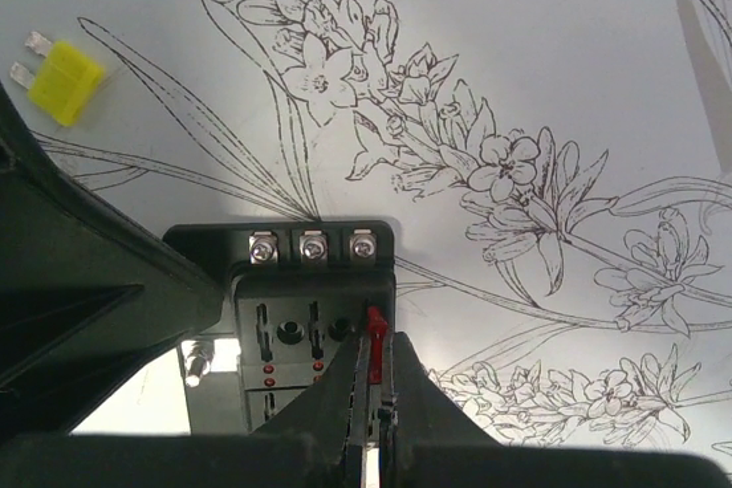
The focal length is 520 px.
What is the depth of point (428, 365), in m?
0.188
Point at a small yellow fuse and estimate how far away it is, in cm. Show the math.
Pixel: (68, 77)
Edges: (36, 104), (72, 47)
Size in the image = sqrt((72 - 36)^2 + (104 - 47)^2) = 67 px
True size: about 1.8 cm
Distance = focal length * true size / size in the image = 520 * 1.8 / 67 = 14.0 cm
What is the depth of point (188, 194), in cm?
15.6
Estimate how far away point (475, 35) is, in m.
0.148
